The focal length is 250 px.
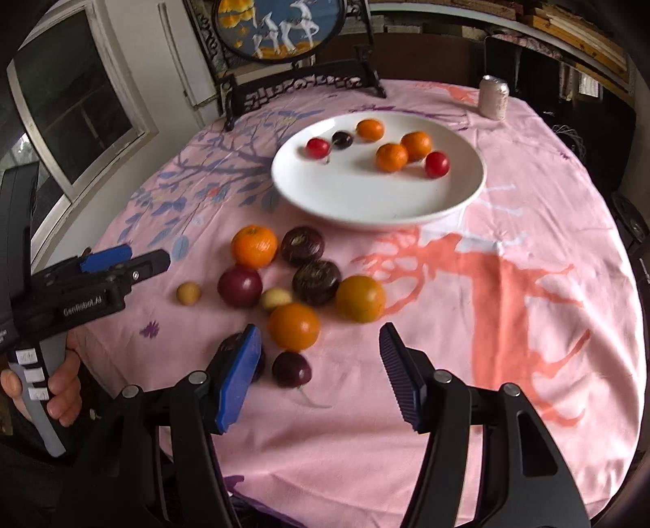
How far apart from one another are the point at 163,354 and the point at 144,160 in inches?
50.69

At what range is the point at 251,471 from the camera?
12.3 cm

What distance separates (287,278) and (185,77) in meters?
1.55

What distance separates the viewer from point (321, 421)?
146 mm

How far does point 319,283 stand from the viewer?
0.623ft

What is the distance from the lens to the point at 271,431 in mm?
144

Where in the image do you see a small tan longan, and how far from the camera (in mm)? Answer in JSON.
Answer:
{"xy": [188, 293], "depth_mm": 215}

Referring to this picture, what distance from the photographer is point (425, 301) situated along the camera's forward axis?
18.7cm

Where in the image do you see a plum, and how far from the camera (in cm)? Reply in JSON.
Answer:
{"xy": [240, 286], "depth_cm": 19.2}

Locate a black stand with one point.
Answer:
[284,44]

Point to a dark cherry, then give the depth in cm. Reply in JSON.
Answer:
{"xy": [291, 368], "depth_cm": 15.2}

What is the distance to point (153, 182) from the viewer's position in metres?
0.42

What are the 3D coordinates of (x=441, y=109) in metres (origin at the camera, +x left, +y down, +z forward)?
(-0.241, -0.313, 0.389)

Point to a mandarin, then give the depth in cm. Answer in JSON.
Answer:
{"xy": [254, 245], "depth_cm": 21.5}

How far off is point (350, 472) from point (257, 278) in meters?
0.16

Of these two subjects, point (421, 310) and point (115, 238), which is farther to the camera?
point (115, 238)

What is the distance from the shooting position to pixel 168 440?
133 millimetres

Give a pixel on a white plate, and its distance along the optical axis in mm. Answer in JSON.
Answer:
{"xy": [365, 211], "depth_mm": 247}

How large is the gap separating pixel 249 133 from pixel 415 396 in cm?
53.7

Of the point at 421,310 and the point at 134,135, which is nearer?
the point at 421,310

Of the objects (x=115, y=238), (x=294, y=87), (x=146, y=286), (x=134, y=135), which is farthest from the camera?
(x=134, y=135)

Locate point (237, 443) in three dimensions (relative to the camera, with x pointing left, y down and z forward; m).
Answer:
(0.059, 0.126, 0.137)

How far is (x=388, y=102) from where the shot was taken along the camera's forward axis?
17.32 inches
